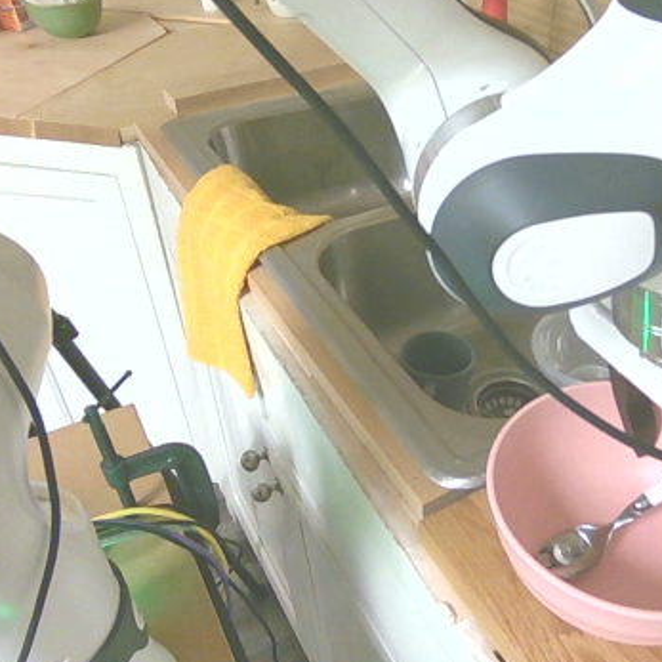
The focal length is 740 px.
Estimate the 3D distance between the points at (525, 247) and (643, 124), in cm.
6.7
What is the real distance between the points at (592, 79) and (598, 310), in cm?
20.9
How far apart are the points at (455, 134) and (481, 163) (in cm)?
3.0
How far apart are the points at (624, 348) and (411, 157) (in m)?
0.19
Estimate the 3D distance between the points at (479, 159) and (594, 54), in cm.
6.3
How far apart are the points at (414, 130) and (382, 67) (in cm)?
4.1
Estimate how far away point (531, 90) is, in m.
0.31
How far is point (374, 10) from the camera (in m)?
0.35
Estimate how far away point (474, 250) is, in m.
0.31
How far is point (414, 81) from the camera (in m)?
0.38
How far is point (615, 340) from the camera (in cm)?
47.4
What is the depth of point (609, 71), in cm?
29.4
